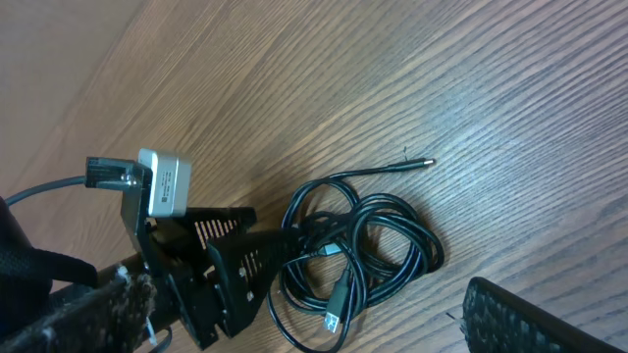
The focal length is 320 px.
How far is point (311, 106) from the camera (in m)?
0.316
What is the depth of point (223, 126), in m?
0.380
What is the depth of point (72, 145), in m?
0.593
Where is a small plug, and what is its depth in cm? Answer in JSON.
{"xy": [337, 305], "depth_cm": 25.5}
